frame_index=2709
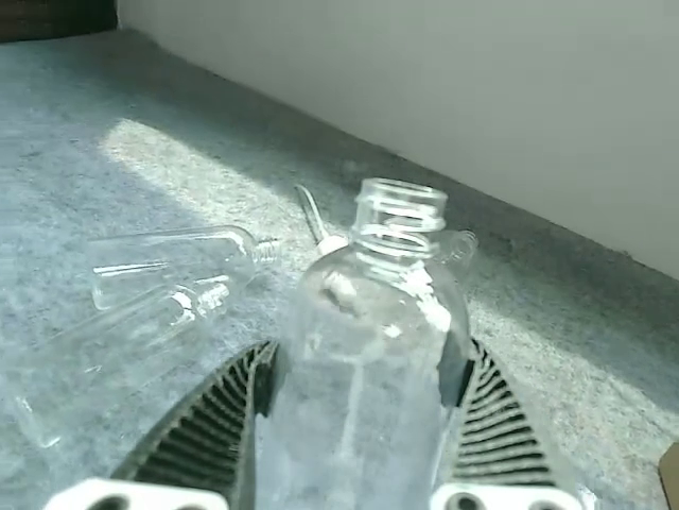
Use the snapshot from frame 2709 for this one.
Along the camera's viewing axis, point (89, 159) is 40.5 cm out.
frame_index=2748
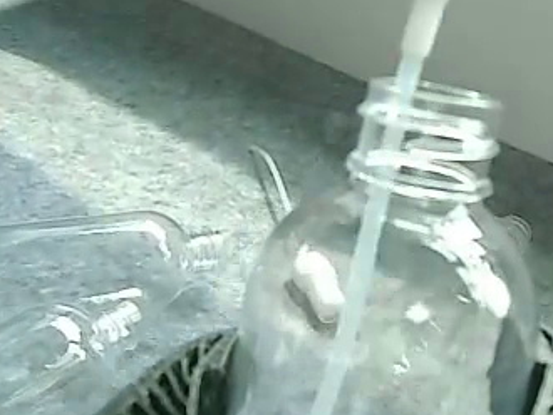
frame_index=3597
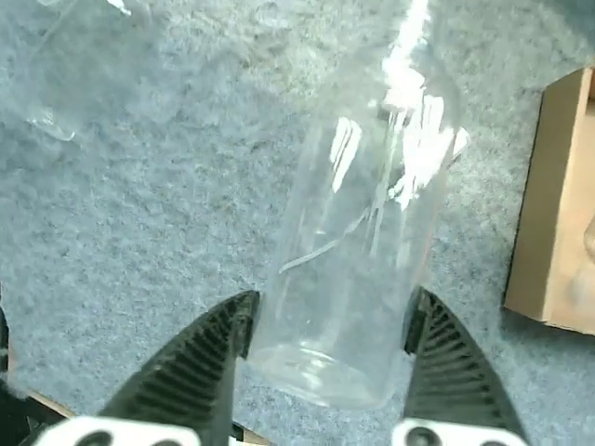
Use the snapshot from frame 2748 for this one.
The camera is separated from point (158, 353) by 30.2 cm.
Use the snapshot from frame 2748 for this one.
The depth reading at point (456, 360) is 10.2 cm.
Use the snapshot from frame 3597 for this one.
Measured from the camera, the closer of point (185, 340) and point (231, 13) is point (185, 340).
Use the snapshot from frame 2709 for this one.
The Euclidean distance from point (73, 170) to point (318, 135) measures 24.4 cm.
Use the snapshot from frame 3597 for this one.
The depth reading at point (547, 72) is 28.0 cm.
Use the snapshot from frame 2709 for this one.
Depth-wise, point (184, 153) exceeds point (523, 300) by 8.4 cm.
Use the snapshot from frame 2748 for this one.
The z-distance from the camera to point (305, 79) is 53.8 cm.
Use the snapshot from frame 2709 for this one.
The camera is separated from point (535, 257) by 40.9 cm.
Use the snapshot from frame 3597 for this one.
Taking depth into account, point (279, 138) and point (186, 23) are 9.3 cm apart.
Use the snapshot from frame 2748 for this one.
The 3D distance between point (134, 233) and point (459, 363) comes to 27.6 cm.
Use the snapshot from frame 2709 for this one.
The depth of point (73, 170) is 38.7 cm.
